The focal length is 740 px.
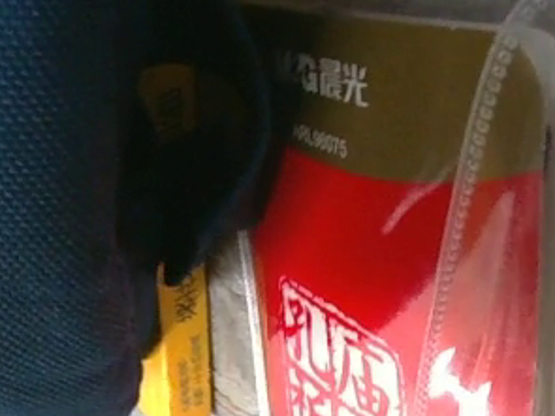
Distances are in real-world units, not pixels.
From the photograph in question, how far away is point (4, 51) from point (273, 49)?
0.052 meters

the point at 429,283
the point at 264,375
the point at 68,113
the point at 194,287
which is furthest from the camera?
the point at 194,287

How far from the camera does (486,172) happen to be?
8.5cm

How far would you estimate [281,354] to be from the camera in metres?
0.138

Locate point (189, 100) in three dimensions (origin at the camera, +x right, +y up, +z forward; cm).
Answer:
(-1.7, 2.0, 14.3)

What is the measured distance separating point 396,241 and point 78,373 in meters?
0.046

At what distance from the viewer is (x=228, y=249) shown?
167 millimetres

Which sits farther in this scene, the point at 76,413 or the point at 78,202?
the point at 76,413

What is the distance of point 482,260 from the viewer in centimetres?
8.8

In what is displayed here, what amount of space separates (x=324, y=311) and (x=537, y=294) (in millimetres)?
44

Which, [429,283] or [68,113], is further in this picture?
[429,283]

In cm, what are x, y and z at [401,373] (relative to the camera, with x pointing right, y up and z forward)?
(1.8, -2.4, 10.6)

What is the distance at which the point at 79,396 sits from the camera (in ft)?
0.327

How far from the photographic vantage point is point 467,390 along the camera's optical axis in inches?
3.74

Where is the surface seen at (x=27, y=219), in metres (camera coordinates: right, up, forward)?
(-0.026, -0.001, 0.079)

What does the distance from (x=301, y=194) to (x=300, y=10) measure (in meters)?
0.028

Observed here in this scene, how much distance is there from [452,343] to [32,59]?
0.061 metres

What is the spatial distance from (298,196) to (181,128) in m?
0.038

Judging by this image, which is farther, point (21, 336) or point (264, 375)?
point (264, 375)

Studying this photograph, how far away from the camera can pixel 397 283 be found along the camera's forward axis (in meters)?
0.103

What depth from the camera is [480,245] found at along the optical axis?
0.088 metres

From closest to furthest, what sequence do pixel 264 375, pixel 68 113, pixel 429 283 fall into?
pixel 68 113, pixel 429 283, pixel 264 375

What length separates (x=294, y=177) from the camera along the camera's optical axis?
118mm
